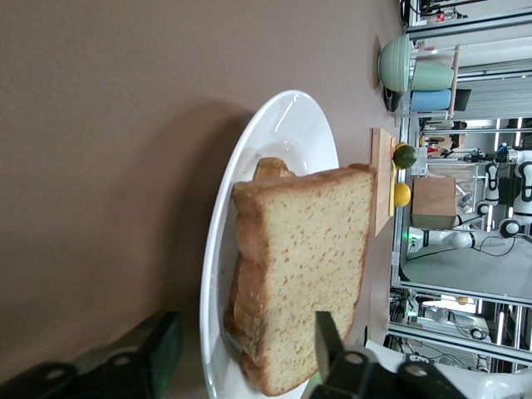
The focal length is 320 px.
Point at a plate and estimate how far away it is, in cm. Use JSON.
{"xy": [288, 129], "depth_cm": 22.4}
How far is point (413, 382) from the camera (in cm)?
9.7
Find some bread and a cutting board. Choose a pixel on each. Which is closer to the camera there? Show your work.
Bread: at (303, 226), depth ≈ 17.9 cm
Cutting board: at (383, 141), depth ≈ 73.8 cm
Depths: 17.9 < 73.8
Closer: bread
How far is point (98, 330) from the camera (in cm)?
12.2
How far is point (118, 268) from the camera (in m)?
0.129
